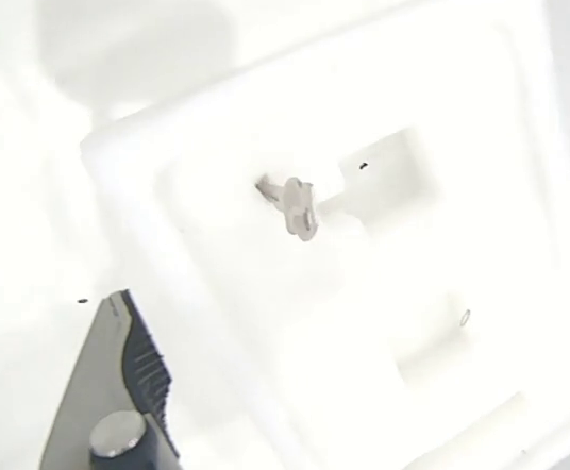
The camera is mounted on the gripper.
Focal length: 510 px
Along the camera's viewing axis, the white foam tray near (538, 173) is 24 centimeters out.
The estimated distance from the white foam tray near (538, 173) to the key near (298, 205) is 12 centimeters.
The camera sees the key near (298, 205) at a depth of 20 centimeters.
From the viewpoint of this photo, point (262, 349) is 24 centimeters away.
